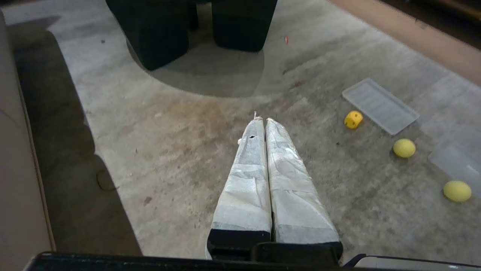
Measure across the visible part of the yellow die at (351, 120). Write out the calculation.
Actual span ≈ 7.0 cm
Edge pixels: (347, 127), (359, 112)
Span in the image = √((359 - 347)² + (127 - 112)²) = 19 px
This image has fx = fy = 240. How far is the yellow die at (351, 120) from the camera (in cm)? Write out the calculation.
Distance from the camera = focal length × actual span / span in the image = 240 × 7.0 / 19 = 88.4 cm
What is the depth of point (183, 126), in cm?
92.1
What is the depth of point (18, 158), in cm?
55.8
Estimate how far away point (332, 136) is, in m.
0.919
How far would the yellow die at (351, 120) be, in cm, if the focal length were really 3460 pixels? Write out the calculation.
Distance from the camera = focal length × actual span / span in the image = 3460 × 7.0 / 19 = 1274.7 cm
